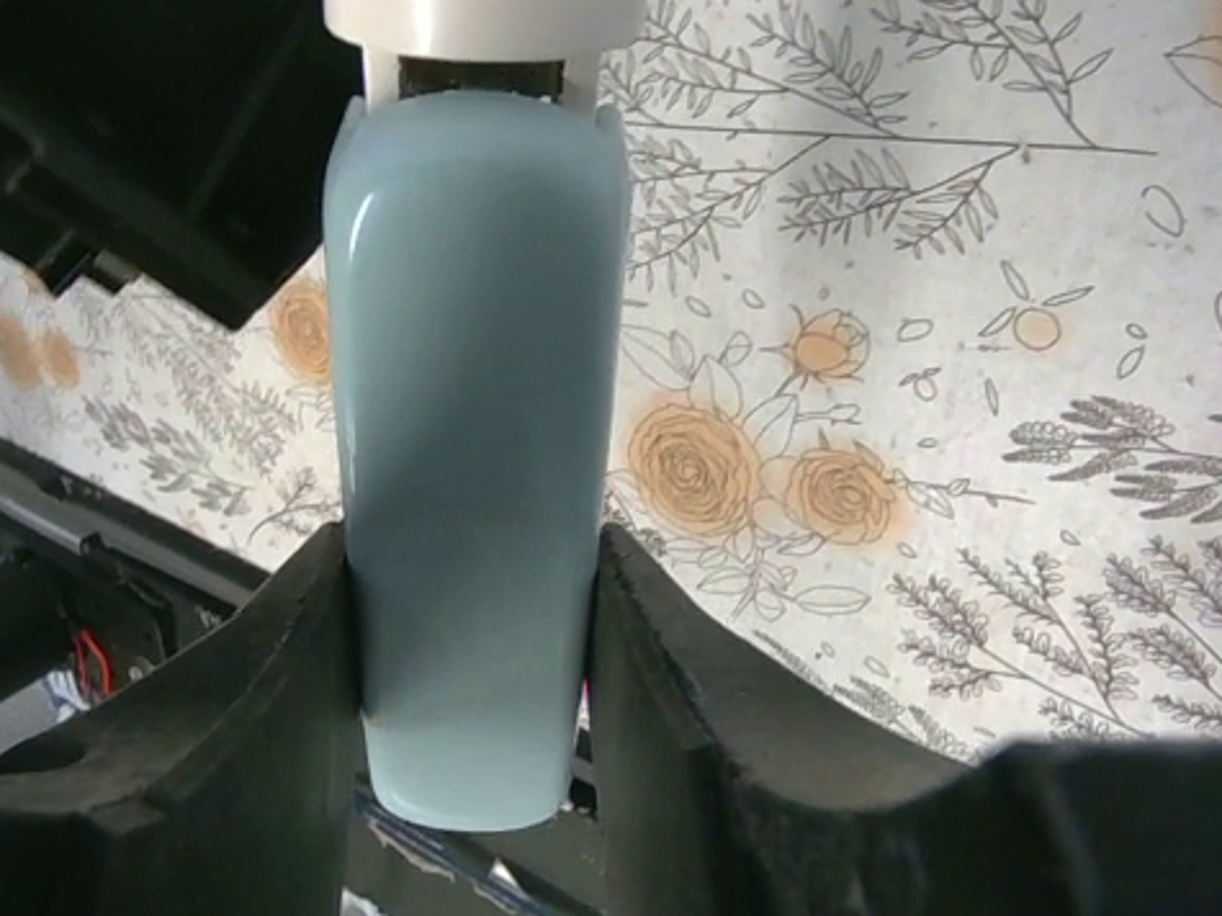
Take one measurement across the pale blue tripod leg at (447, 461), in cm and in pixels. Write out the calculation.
Real size ≈ 2.8 cm
Edge pixels: (340, 461), (603, 461)
Apparent size = 603 - 340 = 263 px
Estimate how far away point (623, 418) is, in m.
0.313
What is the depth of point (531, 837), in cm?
40.8
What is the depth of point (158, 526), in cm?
50.1
